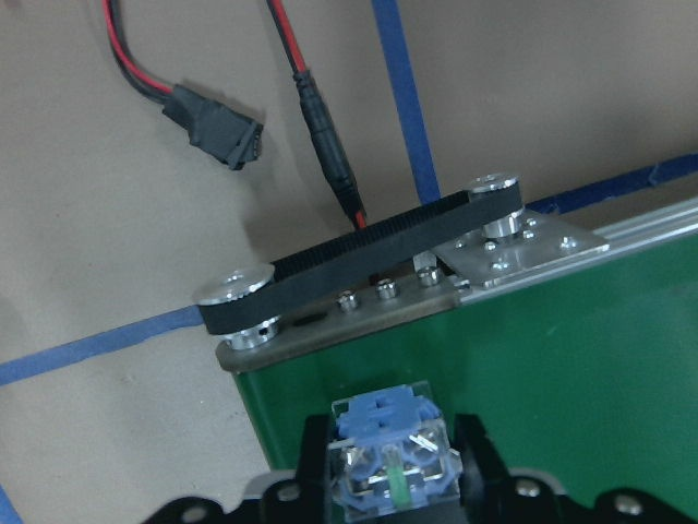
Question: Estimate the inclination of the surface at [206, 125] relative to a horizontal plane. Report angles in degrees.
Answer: 5 degrees

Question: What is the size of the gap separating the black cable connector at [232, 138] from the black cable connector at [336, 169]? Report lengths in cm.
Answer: 1.8 centimetres

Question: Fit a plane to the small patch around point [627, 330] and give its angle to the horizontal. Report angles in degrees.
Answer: 1 degree

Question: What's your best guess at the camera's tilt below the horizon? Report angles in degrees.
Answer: 72 degrees

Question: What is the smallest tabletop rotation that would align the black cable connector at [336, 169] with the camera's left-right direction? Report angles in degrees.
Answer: 68 degrees

